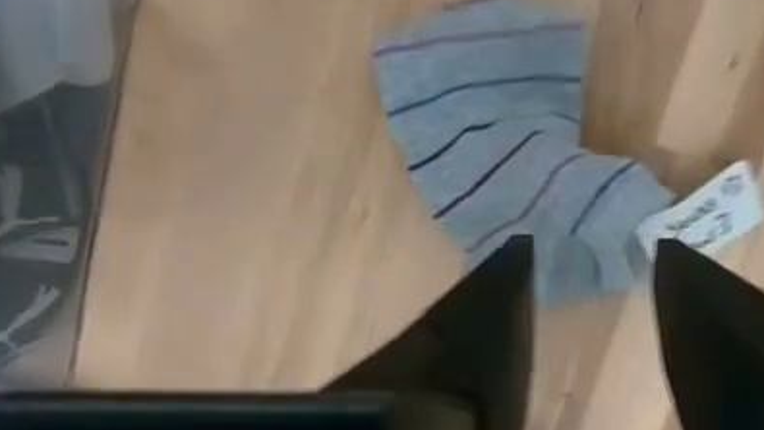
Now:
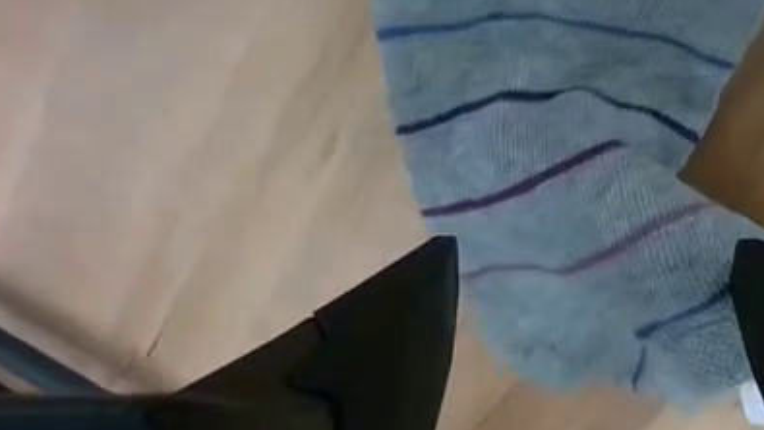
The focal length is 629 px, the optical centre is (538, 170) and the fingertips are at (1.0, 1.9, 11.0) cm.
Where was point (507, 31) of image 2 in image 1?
[458, 97]
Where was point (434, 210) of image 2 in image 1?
[441, 211]
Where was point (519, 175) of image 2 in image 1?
[484, 171]
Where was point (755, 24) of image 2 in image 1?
[582, 54]
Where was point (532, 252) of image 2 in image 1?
[503, 213]
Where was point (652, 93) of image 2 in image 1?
[545, 105]
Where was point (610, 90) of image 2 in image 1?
[522, 110]
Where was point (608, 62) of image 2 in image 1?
[516, 97]
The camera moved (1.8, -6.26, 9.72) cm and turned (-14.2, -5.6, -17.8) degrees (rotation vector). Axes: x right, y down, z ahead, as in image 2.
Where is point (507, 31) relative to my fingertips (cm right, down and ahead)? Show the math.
In image 1: (458, 97)
Lens distortion: small
Corrected for the turn = (458, 97) rotated by (14.2, 5.6, 17.8) degrees = (569, -79)
Shift in y = -79 - 31 = -110 px
Pixels from centre = -79 - 170 = -249 px
Depth = (focal length * move down - pixels from centre * move ahead) / shift = (629 * (-6.26) - (-249) * 9.72) / (-110) = (-3937.54 - (-2420.28)) / (-110) = -1517.26 / (-110) = 13.8 cm
Right of the camera = (x - centre x) * depth / focal length = (507 - 538) * 13.8 / 629 = -0.7 cm
Down from the camera = (y - centre y) * depth / focal length = (31 - 170) * 13.8 / 629 = -3.0 cm
Offset = (right, down, depth) - fingertips = (-0.7, -3.0, 13.8) - (1.0, 1.9, 11.0) = (-1.7, -4.9, 2.8) cm
Would the fingertips close on that exact spot? no
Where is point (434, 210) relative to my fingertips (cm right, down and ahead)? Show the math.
In image 1: (441, 211)
Lens distortion: small
Corrected for the turn = (441, 211) rotated by (14.2, 5.6, 17.8) degrees = (518, 34)
Shift in y = 34 - 210 = -176 px
Pixels from centre = 34 - 170 = -136 px
Depth = (focal length * move down - pixels from centre * move ahead) / shift = (629 * (-6.26) - (-136) * 9.72) / (-176) = (-3937.54 - (-1321.92)) / (-176) = -2615.62 / (-176) = 14.9 cm
Right of the camera = (x - centre x) * depth / focal length = (434 - 538) * 14.9 / 629 = -2.5 cm
Down from the camera = (y - centre y) * depth / focal length = (210 - 170) * 14.9 / 629 = 0.9 cm
Offset = (right, down, depth) - fingertips = (-2.5, 0.9, 14.9) - (1.0, 1.9, 11.0) = (-3.5, -1.0, 3.9) cm
Would the fingertips close on that exact spot? no
